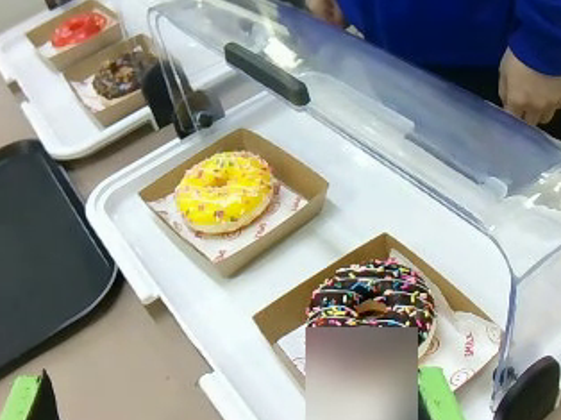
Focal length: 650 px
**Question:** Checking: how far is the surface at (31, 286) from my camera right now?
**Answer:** roughly 60.2 centimeters

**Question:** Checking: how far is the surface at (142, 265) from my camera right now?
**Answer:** roughly 55.8 centimeters

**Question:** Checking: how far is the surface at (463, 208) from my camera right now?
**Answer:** roughly 31.9 centimeters

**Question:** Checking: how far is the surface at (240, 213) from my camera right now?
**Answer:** roughly 56.9 centimeters

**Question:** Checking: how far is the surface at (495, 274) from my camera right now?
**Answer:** roughly 49.3 centimeters

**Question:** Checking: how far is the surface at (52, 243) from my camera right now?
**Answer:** roughly 64.0 centimeters

